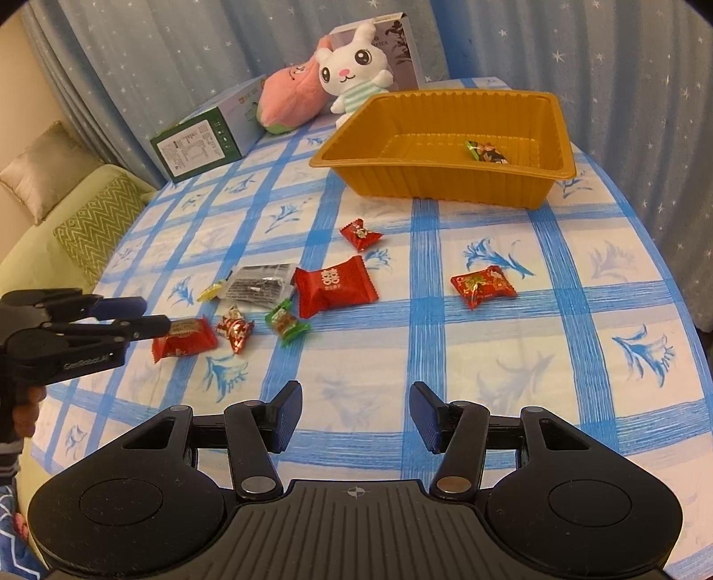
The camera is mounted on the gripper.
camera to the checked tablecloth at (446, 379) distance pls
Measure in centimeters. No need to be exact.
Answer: 22 centimeters
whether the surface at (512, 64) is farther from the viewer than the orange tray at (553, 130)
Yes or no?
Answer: Yes
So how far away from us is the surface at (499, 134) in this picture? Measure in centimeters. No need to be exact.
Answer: 39 centimeters
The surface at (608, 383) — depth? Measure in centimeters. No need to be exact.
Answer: 18 centimeters
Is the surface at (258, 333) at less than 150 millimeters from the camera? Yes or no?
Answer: No
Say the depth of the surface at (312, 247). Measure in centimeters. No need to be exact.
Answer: 36 centimeters
